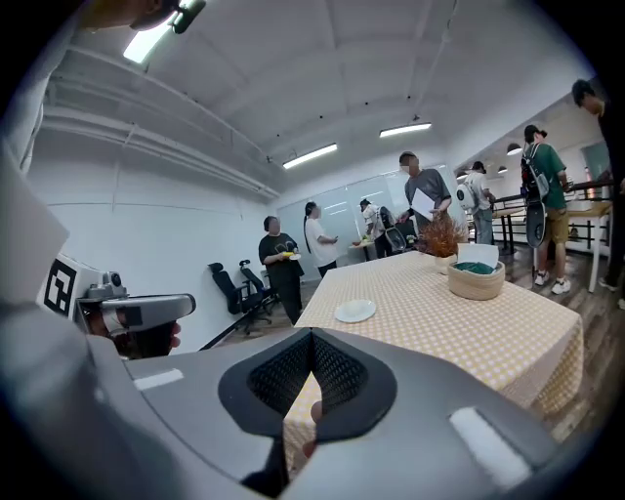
Q1. How far is the surface at <262, 130> from where the picture was taken?
A: 5.11 meters
B: 2.52 meters
C: 1.77 meters
D: 3.59 meters
A1. B: 2.52 meters

Q2. The surface at <254, 189> is less than 6 meters from camera, true?
A: No
B: Yes
A2. B: Yes

Q3. Compared to the small white plate @ <354, 311>, how much farther from the lens is the surface at <325, 137>?
A: 3.83 meters
B: 5.71 meters
C: 1.72 meters
D: 2.56 meters
A3. D: 2.56 meters

Q4. Which is the more distant of the surface at <428, 158> and the surface at <376, 285>?
A: the surface at <376, 285>
B: the surface at <428, 158>
A4. B: the surface at <428, 158>

Q5. Is the surface at <387, 171> farther from the camera than the surface at <205, 176>, or is it the other way around?
A: the surface at <205, 176>
B: the surface at <387, 171>
A5. B: the surface at <387, 171>

Q6. Determine the distance from the surface at <387, 171> to the small white plate @ <354, 311>.
A: 2.22 meters
B: 1.18 meters
C: 4.18 meters
A6. C: 4.18 meters

